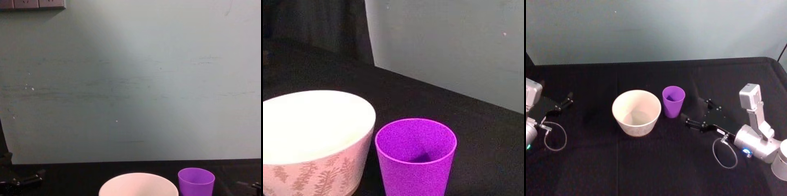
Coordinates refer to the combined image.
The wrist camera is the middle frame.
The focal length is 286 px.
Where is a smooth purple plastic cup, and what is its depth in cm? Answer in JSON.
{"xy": [415, 171], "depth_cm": 20.5}
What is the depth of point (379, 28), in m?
0.99
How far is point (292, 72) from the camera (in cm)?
59.7
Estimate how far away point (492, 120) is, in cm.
42.0
